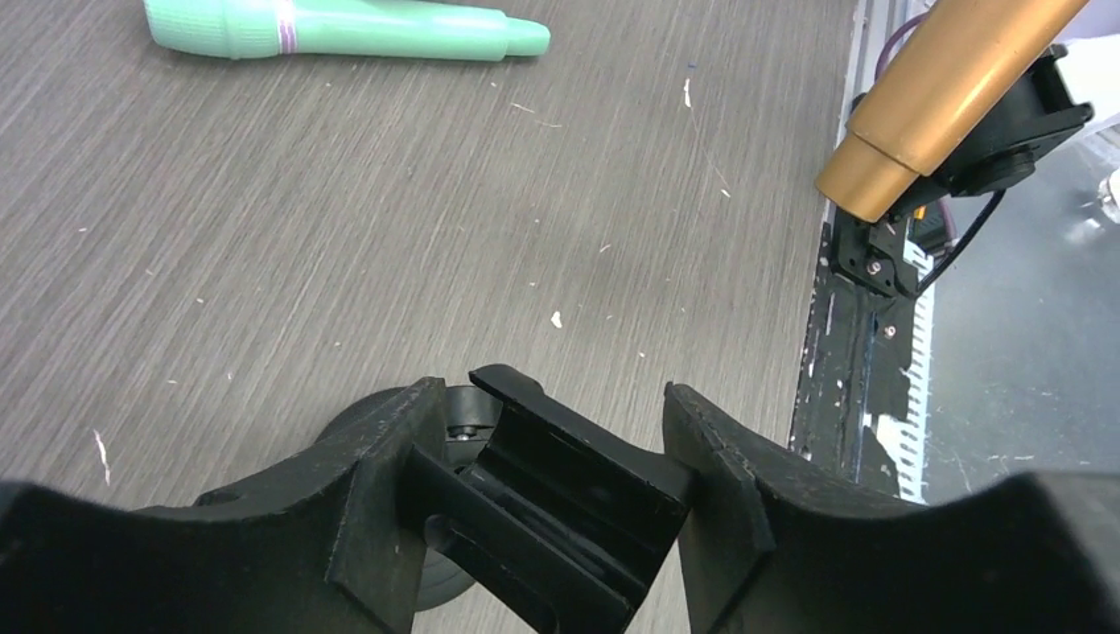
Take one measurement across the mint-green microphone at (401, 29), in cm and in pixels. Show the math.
Physical span ≈ 23.2 cm
Edge pixels: (149, 28), (548, 31)
Span in the image = √((548 − 149)² + (31 − 28)²) = 399 px
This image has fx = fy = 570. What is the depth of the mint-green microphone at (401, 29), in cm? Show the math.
Depth = focal length × physical span / span in the image = 570 × 23.2 / 399 = 33.1 cm
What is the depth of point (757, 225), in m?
0.449
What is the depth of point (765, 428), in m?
0.400
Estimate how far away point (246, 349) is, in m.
0.292
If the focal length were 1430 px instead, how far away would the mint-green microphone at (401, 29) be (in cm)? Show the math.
Depth = focal length × physical span / span in the image = 1430 × 23.2 / 399 = 83.1 cm
